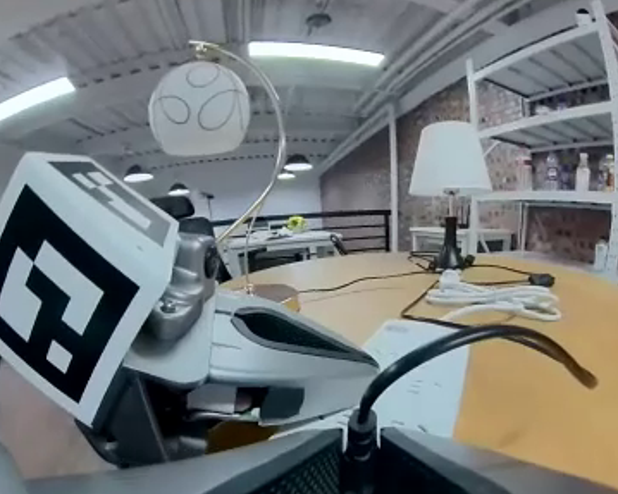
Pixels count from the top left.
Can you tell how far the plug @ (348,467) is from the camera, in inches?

3.1 inches

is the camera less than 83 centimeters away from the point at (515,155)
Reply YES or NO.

NO

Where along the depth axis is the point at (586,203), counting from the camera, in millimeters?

1044 millimeters

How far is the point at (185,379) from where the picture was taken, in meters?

0.074 meters

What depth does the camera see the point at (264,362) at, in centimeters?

10.3 centimeters

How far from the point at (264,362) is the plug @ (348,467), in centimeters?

5.6 centimeters

